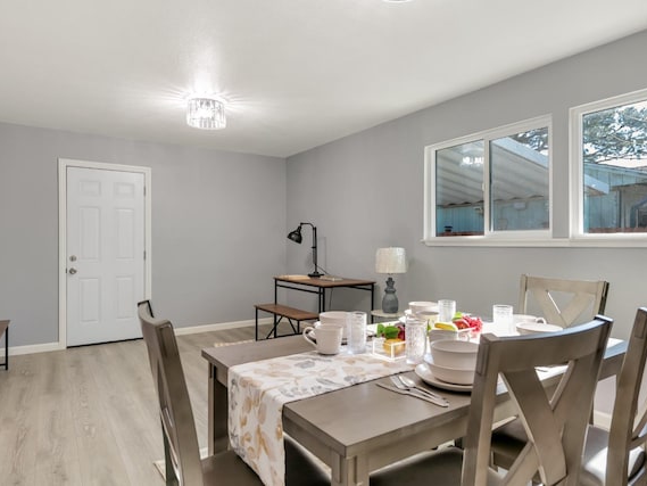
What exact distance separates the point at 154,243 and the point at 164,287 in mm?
553

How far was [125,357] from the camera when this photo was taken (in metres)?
4.18

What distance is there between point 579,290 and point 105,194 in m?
4.65

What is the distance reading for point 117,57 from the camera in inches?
107

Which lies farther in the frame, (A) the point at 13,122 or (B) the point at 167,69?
(A) the point at 13,122

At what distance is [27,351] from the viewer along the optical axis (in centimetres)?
432

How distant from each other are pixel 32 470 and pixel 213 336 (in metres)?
2.95

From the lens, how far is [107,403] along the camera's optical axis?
303cm

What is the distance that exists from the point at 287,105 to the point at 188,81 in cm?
90

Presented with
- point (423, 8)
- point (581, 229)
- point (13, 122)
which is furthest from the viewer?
point (13, 122)

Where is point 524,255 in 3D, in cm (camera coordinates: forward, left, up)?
(298, -144, -9)

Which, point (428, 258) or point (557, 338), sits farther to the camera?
point (428, 258)

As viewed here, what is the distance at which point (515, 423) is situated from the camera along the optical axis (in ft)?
5.05

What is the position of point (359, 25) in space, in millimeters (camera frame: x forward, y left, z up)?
(2317, -203, 1208)

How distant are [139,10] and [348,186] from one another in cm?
290

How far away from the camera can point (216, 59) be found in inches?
107

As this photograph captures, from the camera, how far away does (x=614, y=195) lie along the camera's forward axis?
8.53 feet

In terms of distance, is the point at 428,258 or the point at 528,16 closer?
the point at 528,16

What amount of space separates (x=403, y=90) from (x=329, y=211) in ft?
6.70

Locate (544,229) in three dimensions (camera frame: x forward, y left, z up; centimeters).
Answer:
(296, -157, 10)

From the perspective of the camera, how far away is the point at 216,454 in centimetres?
137

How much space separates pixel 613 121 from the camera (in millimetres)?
2598

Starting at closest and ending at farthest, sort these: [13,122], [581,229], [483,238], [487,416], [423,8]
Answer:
[487,416] < [423,8] < [581,229] < [483,238] < [13,122]
